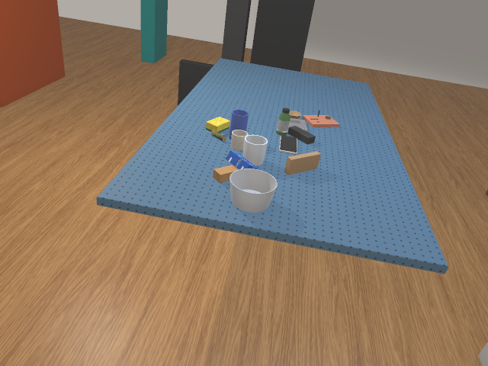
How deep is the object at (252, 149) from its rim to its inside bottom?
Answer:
0.082 m
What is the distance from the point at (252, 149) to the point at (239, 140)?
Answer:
0.118 m
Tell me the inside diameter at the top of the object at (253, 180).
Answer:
0.139 m
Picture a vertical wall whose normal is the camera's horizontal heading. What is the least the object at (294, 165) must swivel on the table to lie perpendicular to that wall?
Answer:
53°
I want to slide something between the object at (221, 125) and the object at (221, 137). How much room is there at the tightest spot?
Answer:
0.011 m
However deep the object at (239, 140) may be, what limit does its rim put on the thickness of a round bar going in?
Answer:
0.055 m
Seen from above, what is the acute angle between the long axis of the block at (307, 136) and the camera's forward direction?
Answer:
44°
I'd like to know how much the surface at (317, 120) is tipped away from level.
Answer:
1°
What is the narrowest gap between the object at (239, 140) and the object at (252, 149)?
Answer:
0.041 m
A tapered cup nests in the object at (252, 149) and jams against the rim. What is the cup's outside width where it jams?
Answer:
0.075 m
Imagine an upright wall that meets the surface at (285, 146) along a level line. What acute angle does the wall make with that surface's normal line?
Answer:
1°
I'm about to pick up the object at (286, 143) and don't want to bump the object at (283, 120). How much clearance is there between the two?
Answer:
0.012 m
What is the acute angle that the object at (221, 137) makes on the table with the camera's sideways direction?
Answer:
45°
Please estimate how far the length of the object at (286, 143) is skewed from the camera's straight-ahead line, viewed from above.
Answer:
2°
